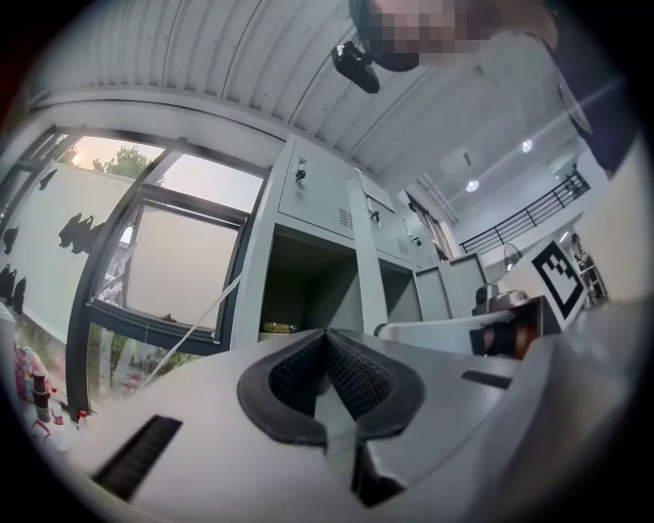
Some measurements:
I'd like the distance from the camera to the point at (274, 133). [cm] 114.7 cm
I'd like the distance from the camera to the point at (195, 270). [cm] 80.4 cm
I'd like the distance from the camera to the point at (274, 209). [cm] 31.9 cm
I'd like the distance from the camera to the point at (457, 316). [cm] 39.9 cm
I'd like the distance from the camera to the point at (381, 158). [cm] 158.9 cm
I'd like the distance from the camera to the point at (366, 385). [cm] 6.4 cm
